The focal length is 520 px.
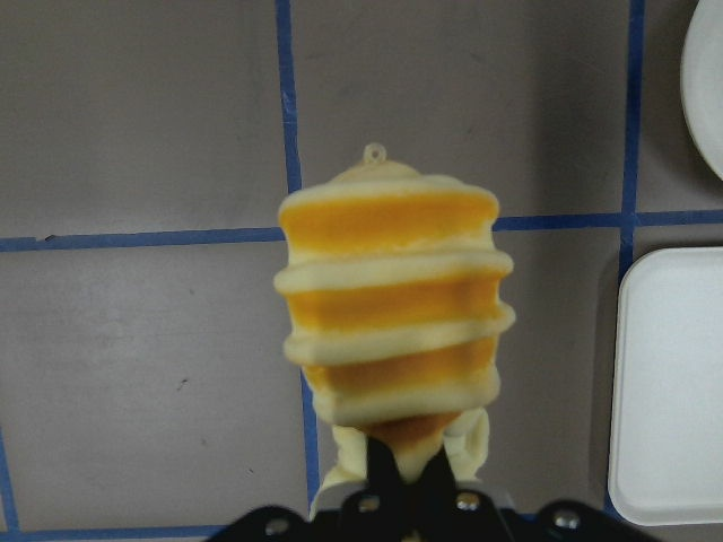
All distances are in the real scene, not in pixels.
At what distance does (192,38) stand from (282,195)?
12.0cm

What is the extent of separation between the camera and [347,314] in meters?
0.122

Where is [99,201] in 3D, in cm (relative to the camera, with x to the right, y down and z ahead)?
(-19.1, -4.7, 37.2)

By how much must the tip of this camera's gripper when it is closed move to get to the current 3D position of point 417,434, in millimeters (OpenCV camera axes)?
(1, -19, -31)

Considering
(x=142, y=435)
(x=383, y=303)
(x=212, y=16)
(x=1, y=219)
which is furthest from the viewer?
(x=142, y=435)

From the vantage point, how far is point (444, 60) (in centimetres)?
35.5

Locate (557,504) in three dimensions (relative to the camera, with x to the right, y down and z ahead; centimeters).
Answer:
(4.0, 5.1, 11.1)

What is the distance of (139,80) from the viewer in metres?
0.357

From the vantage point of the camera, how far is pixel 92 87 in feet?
1.172

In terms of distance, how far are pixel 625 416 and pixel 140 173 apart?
1.328 feet

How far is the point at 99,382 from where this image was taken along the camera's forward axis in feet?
1.304

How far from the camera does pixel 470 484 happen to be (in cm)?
12.3

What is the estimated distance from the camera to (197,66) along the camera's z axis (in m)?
0.355

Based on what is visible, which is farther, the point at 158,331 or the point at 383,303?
the point at 158,331

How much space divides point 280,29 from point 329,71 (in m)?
0.042

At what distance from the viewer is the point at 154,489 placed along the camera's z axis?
0.415 meters

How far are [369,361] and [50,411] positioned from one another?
1.251ft

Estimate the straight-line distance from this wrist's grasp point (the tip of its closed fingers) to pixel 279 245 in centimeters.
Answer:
24.4

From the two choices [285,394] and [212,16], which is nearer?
[212,16]

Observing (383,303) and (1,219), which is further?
(1,219)

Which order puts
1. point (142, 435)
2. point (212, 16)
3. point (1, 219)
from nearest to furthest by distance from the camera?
point (212, 16) → point (1, 219) → point (142, 435)

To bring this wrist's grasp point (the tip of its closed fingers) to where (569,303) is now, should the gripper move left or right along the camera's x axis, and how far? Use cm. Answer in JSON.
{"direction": "right", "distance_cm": 13.9}

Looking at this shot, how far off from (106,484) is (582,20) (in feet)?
1.620

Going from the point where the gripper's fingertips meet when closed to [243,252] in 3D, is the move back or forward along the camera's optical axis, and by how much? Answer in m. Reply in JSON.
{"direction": "forward", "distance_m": 0.220}

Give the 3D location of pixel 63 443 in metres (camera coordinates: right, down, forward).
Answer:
(-0.238, 0.138, 0.407)

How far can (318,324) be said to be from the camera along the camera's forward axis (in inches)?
4.90

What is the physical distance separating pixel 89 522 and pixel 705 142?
54.2cm
